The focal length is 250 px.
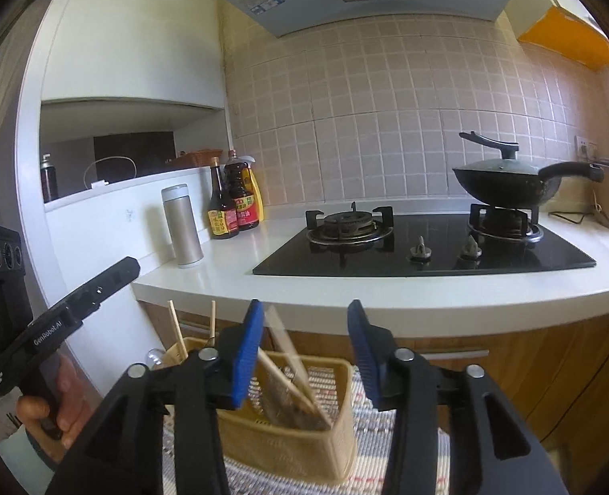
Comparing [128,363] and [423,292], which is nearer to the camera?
[423,292]

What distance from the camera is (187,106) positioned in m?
0.712

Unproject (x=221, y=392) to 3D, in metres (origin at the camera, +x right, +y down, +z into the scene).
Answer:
(-0.025, 0.043, 0.062)

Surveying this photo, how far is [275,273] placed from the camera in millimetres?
449

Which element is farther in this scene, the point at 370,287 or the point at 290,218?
the point at 290,218

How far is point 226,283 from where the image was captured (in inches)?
17.27

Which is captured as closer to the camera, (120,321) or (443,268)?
(443,268)

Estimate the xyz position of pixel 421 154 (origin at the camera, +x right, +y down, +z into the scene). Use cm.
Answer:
(39.1, -31.2, 71.9)

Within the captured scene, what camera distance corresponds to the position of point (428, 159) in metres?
0.717

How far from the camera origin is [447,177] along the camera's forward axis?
0.712m

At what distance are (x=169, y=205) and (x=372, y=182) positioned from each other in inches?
25.34

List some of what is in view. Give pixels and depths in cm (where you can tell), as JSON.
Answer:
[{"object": "metal flask", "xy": [182, 226], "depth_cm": 53.5}, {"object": "yellow plastic utensil basket", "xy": [292, 445], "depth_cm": 13.1}, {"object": "black gas hob", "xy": [424, 244]}, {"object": "lidded wok", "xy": [508, 180], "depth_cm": 34.5}, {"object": "white counter", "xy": [236, 264], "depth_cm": 52.6}]

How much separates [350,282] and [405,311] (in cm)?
11.0

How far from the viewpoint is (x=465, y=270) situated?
33.1 centimetres

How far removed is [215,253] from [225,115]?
61.0cm

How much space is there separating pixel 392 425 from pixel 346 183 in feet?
2.505

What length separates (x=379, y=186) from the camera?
808 millimetres

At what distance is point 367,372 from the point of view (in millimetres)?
78
